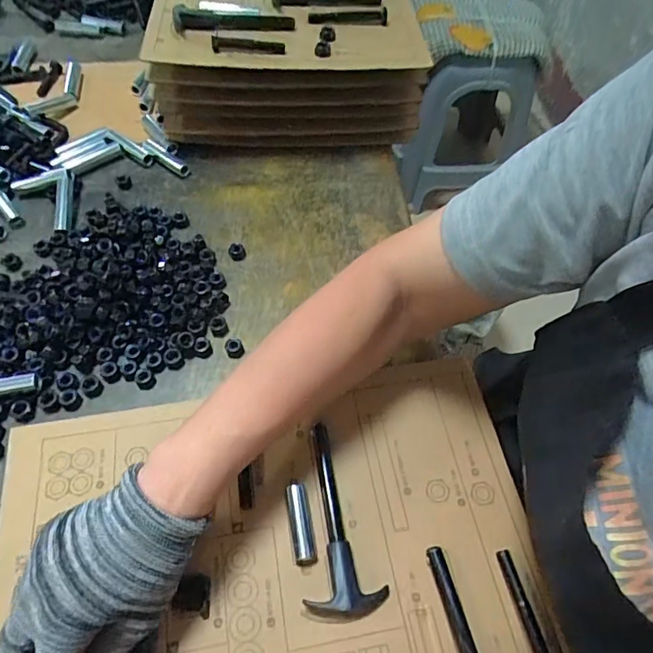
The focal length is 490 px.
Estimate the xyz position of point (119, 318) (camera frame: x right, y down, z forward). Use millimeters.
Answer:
(-186, -7, 437)

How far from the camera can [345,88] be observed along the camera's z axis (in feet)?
1.763

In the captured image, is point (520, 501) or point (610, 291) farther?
point (520, 501)

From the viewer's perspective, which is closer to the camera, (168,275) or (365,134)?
(168,275)

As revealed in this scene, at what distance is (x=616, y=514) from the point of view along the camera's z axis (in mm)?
245

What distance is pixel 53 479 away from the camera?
36.9cm

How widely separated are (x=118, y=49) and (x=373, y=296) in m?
0.678

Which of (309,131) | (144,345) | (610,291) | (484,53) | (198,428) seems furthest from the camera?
(484,53)

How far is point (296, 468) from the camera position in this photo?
37.3cm

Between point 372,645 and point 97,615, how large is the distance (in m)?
0.171

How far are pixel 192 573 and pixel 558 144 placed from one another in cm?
35.2

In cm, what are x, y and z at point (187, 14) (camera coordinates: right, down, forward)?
(-15.0, -33.6, 52.5)

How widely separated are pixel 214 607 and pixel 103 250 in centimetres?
32.7

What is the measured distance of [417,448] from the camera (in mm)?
387

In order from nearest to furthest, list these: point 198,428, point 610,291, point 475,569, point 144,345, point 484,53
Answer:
point 610,291
point 198,428
point 475,569
point 144,345
point 484,53

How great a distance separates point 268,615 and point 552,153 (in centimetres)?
33.1

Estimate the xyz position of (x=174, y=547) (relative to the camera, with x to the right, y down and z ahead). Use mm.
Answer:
(-87, 127, 280)

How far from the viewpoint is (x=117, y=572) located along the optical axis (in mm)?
265

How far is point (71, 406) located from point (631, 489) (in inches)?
15.87

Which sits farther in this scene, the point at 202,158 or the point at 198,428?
the point at 202,158

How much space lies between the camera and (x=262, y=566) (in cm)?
34.1

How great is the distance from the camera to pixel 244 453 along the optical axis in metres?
0.299

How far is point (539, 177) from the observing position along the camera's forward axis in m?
0.254
